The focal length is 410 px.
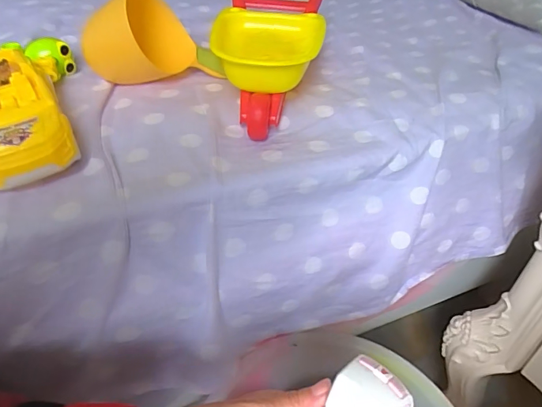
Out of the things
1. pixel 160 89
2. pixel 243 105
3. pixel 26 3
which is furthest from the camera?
pixel 26 3

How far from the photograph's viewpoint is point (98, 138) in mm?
438

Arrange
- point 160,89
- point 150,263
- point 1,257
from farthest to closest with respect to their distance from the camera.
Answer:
point 160,89
point 150,263
point 1,257

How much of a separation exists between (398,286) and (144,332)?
304 millimetres

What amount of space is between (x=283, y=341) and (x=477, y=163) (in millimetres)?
339

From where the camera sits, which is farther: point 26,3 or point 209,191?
point 26,3

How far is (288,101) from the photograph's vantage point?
51.0cm

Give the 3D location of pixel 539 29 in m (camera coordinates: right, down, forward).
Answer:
(0.446, -0.288, 0.658)

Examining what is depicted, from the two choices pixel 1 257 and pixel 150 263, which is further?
pixel 150 263

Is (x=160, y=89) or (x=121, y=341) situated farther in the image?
(x=160, y=89)

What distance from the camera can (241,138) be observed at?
1.529 ft

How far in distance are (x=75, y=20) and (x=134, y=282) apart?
0.456 meters

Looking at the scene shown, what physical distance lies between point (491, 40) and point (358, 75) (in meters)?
0.280

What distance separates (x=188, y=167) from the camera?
417mm

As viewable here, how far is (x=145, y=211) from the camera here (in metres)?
0.385

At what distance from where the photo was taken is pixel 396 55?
24.71 inches

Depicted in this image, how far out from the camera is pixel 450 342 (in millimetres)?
633

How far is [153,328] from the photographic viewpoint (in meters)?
0.431

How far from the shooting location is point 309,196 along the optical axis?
0.456 meters

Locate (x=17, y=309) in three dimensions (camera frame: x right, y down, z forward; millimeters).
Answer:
(-212, 87, 360)

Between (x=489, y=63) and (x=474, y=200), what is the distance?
230 mm

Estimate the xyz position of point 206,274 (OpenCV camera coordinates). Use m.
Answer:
(-0.065, 0.071, 0.434)

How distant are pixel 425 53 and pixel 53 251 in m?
0.574
